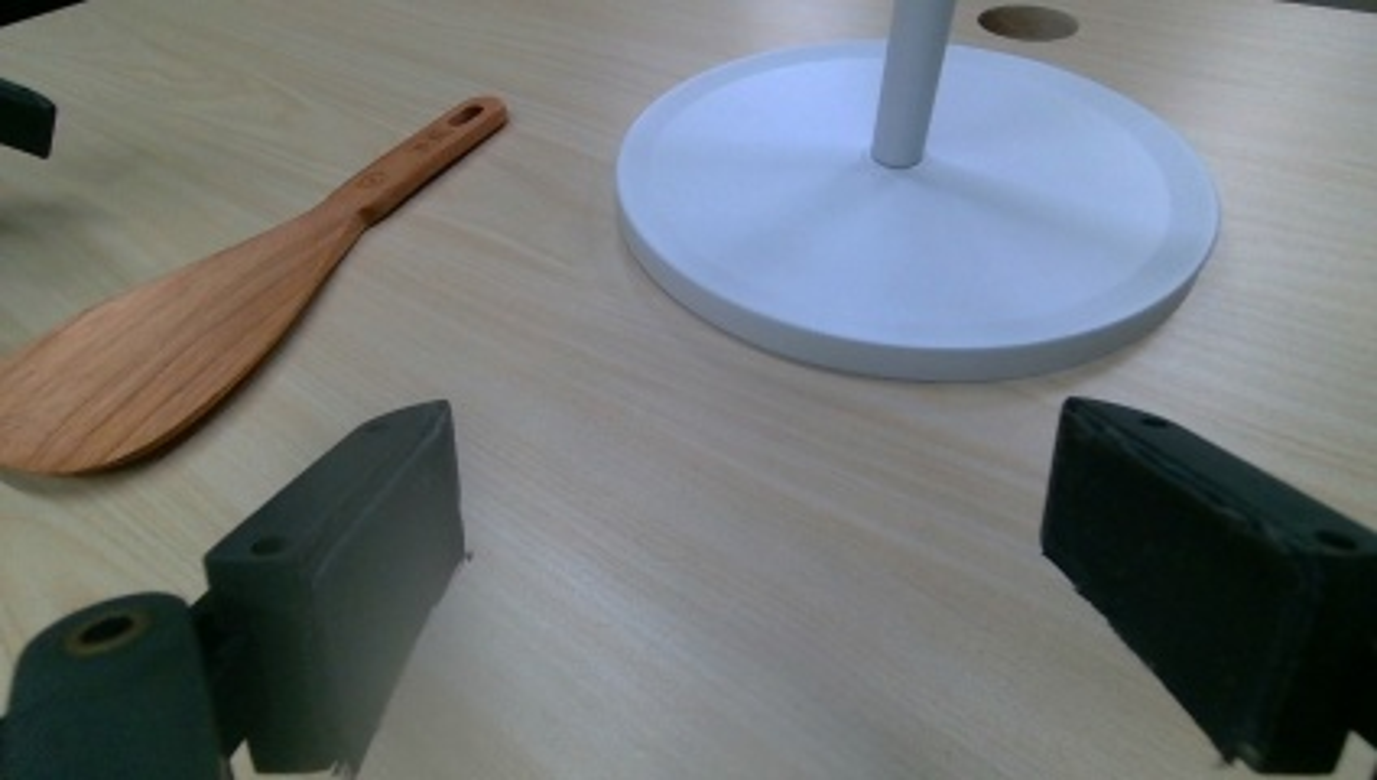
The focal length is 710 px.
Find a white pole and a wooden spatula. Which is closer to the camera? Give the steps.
White pole: at (891, 154), depth ≈ 24.8 cm
Wooden spatula: at (128, 375), depth ≈ 20.5 cm
Compare the depths: 20.5 < 24.8
Closer: wooden spatula
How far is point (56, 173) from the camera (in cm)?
30.5
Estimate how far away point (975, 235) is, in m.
0.221
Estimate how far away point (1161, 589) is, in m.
0.077
